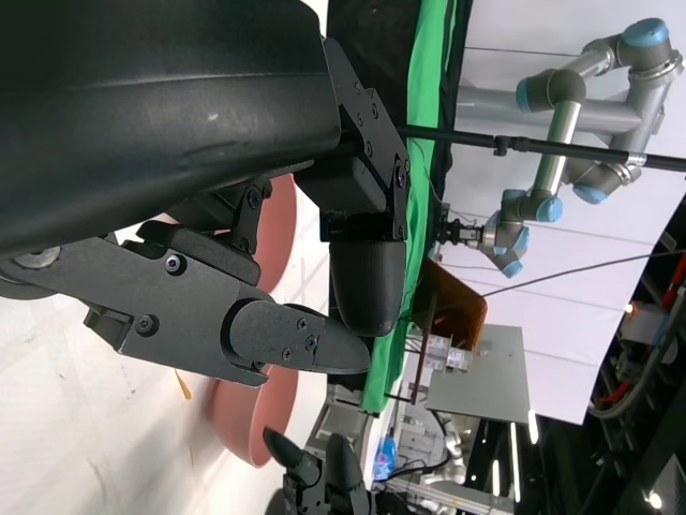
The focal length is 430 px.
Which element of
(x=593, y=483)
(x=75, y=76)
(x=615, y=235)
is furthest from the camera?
(x=593, y=483)

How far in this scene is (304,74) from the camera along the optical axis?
85 mm

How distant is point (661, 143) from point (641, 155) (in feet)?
3.904

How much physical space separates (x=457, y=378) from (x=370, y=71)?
1145 millimetres

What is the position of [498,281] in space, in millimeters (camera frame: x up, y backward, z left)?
(-117, -2059, -729)

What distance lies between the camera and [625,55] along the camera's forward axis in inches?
56.38

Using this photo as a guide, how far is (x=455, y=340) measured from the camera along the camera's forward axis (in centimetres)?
120.2

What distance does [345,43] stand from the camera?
32.55 inches

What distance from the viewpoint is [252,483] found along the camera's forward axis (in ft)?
1.806

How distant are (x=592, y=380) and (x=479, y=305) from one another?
1.526m

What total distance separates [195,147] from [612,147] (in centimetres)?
186.0

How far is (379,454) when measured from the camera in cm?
170.0

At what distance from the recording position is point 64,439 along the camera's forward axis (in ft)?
0.811

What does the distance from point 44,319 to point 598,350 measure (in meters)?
2.485

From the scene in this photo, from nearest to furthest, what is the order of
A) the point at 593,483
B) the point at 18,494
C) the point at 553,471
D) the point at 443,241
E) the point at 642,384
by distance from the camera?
the point at 18,494, the point at 443,241, the point at 642,384, the point at 593,483, the point at 553,471

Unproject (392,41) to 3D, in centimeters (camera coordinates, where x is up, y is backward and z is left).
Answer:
(41.3, -80.6, -8.4)

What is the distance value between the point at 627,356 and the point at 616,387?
429mm

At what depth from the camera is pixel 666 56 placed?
137.5cm

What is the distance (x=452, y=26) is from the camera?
1162 mm

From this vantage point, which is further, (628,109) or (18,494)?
(628,109)

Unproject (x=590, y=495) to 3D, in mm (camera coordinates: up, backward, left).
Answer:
(-2365, -4182, -2401)

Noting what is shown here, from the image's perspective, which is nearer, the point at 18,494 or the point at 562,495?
the point at 18,494

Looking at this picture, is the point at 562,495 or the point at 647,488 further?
the point at 562,495
